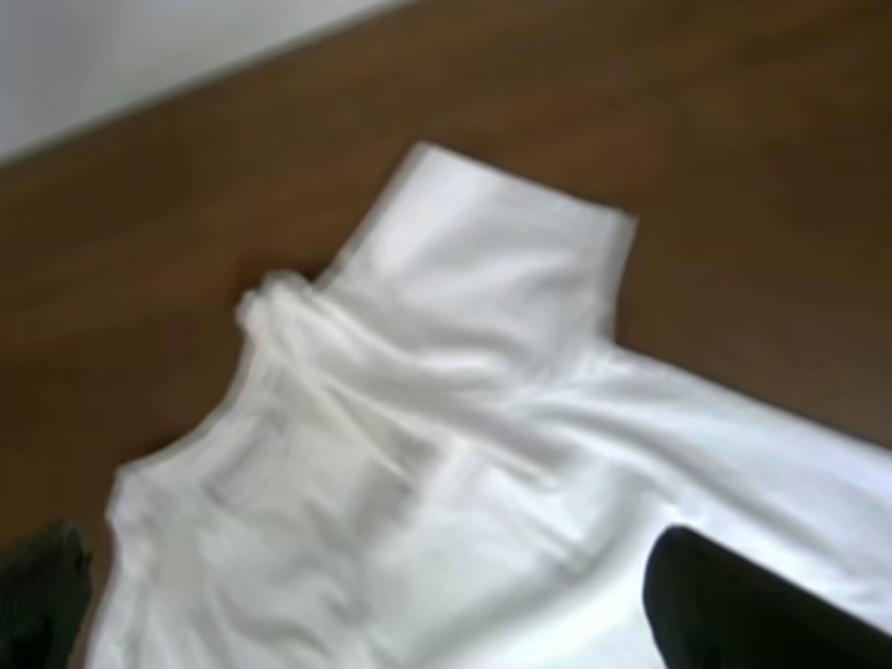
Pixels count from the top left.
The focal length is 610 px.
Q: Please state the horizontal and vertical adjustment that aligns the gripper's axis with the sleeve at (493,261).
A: Right 7.5 cm; down 4.2 cm.
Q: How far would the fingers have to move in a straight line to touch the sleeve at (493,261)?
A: 29.4 cm.
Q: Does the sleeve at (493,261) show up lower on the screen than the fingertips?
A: No.
